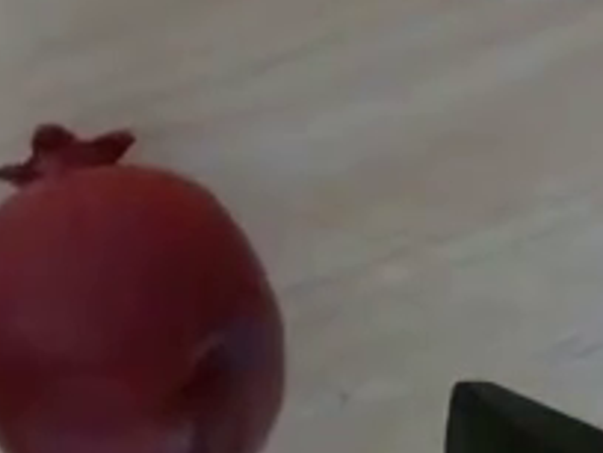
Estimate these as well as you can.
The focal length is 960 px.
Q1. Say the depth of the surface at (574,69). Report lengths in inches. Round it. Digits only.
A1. 7

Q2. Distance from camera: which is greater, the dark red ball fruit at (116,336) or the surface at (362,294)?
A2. surface at (362,294)

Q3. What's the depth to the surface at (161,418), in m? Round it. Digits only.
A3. 0.12

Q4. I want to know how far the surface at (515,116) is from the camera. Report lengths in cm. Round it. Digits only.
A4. 17

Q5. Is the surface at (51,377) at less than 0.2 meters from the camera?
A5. Yes

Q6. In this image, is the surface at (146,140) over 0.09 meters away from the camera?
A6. Yes

